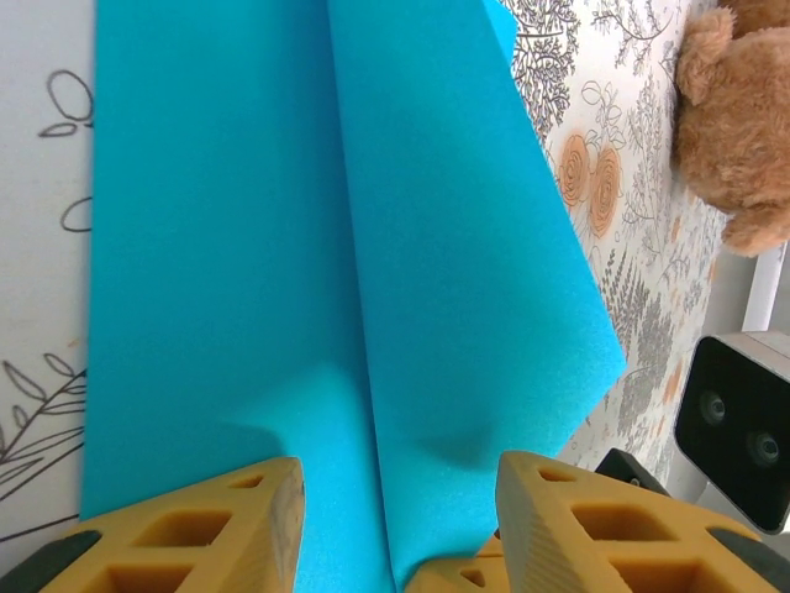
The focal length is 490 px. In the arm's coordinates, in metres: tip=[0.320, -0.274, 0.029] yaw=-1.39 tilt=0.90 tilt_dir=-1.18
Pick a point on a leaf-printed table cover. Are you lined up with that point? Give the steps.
Leaf-printed table cover: at (593, 185)
Where the gripper would land if lowered vertically: (336, 446)
Offset right in the picture ≈ 0.151 m
Offset up in the picture ≈ 0.047 m
Picture right, in the arm's axes = (cos(yaw), sin(yaw)) = (cos(-1.39), sin(-1.39)) = (0.180, -0.984)
Picture up, in the arm's axes = (-sin(yaw), cos(yaw)) = (0.984, 0.180)
Move = offset right × picture right + offset up × picture up = 0.151 × (0.180, -0.984) + 0.047 × (0.984, 0.180) = (0.073, -0.140) m
New position = tip + move = (0.320, -0.274) + (0.073, -0.140) = (0.393, -0.414) m
Distance to move = √(0.073² + (-0.140)²) = 0.158 m
Lined up (within 0.02 m)? 0.158 ≥ 0.02, so no
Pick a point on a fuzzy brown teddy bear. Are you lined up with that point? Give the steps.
Fuzzy brown teddy bear: at (741, 124)
Where the gripper would land if lowered vertically: (336, 446)
Offset right in the picture ≈ 0.263 m
Offset up in the picture ≈ 0.074 m
Picture right, in the arm's axes = (cos(yaw), sin(yaw)) = (cos(-1.39), sin(-1.39)) = (0.180, -0.984)
Picture up, in the arm's axes = (-sin(yaw), cos(yaw)) = (0.984, 0.180)
Move = offset right × picture right + offset up × picture up = 0.263 × (0.180, -0.984) + 0.074 × (0.984, 0.180) = (0.120, -0.245) m
New position = tip + move = (0.320, -0.274) + (0.120, -0.245) = (0.440, -0.519) m
Distance to move = √(0.120² + (-0.245)²) = 0.273 m
Lined up (within 0.02 m)? 0.273 ≥ 0.02, so no
